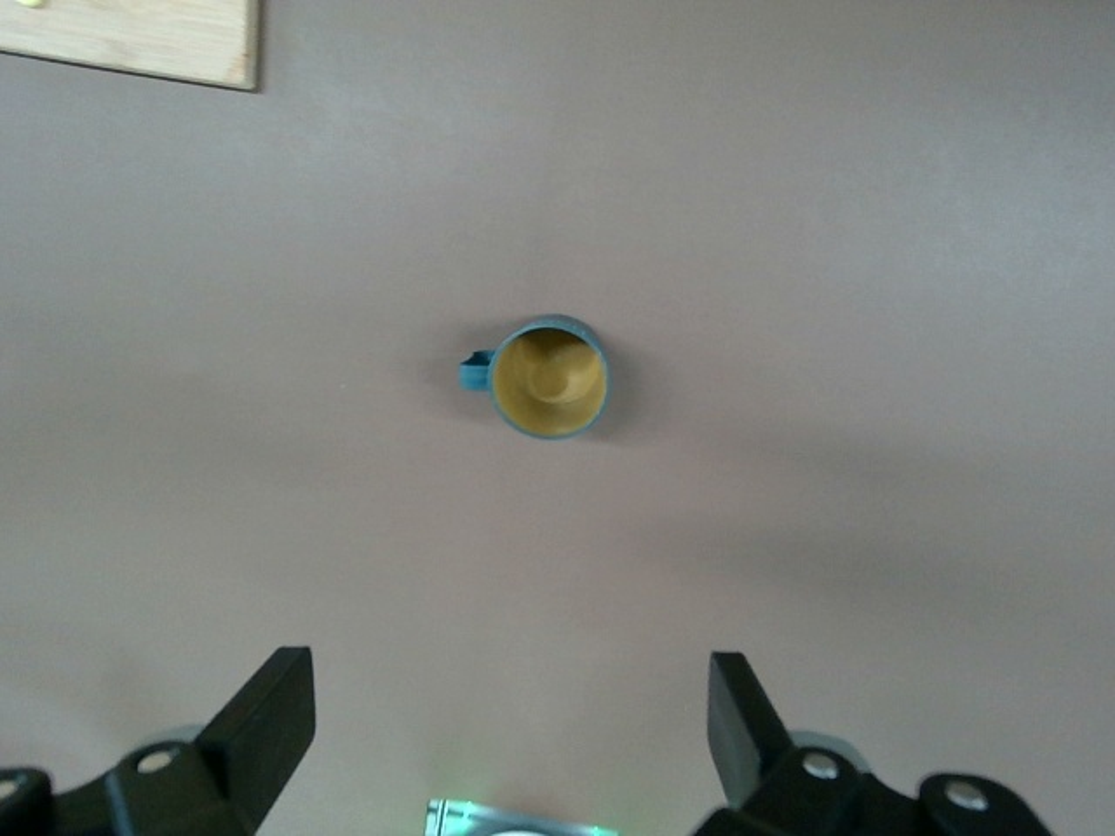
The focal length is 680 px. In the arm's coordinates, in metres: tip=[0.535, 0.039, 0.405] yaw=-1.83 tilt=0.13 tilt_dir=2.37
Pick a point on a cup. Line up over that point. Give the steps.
Cup: pixel (544, 378)
Going straight down, the gripper lands at: (574, 383)
Error right in the image ≈ -0.025 m
Error up in the image ≈ 0.004 m
Image right, in the arm's axes = (cos(yaw), sin(yaw)) = (cos(-1.83), sin(-1.83)) = (-0.256, -0.967)
Image up, in the arm's axes = (-sin(yaw), cos(yaw)) = (0.967, -0.256)
Move = error right * image right + error up * image up = -0.025 * (-0.256, -0.967) + 0.004 * (0.967, -0.256) = (0.010, 0.023) m
Goal = tip + move = (0.535, 0.039) + (0.010, 0.023) = (0.545, 0.062) m
Distance to move = sqrt(0.010^2 + 0.023^2) = 0.025 m
Lined up to begin with (within 0.02 m)? 0.025 >= 0.02, so no
